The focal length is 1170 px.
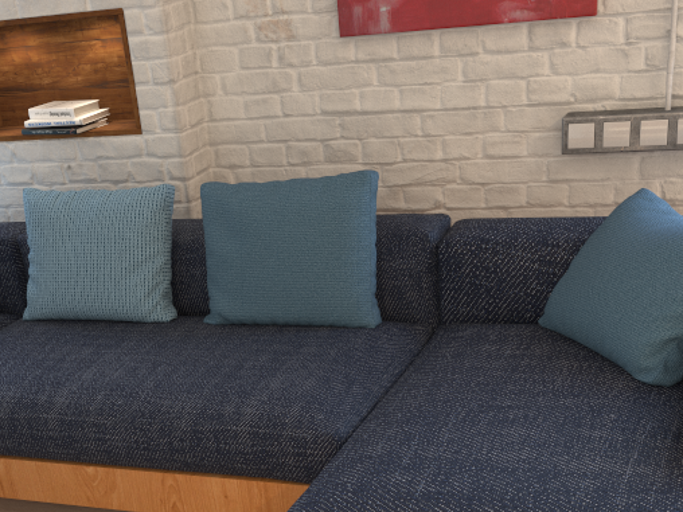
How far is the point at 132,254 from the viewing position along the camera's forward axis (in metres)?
3.61

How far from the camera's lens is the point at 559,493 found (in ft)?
7.67

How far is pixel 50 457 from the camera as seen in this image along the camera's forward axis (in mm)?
3132

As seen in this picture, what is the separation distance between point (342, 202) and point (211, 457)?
840mm

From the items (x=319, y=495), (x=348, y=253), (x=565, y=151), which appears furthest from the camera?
(x=565, y=151)

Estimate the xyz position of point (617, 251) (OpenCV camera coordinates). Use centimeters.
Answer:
(67, 0, 306)

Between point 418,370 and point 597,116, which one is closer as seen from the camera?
point 418,370

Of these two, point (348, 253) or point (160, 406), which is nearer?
point (160, 406)

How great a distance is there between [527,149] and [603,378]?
1.05 m

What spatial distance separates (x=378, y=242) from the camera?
3.50m

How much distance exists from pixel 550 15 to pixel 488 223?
1.93 ft

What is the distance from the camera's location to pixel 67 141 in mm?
4081

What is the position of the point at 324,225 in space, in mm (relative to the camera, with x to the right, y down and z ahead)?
(-48, -80, 3380)

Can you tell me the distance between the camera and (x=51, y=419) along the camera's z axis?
3.10m

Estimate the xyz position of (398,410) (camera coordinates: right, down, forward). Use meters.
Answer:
(0.14, 0.36, 2.83)

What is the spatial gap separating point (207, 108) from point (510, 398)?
1.71m

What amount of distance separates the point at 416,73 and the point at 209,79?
2.27 feet

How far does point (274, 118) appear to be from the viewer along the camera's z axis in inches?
157

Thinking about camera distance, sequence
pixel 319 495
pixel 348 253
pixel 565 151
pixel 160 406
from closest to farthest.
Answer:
pixel 319 495
pixel 160 406
pixel 348 253
pixel 565 151

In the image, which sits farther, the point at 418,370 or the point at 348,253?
the point at 348,253

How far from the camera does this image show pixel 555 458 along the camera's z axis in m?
2.48

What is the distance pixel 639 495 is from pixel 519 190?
1612 mm

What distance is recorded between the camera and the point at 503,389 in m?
2.86
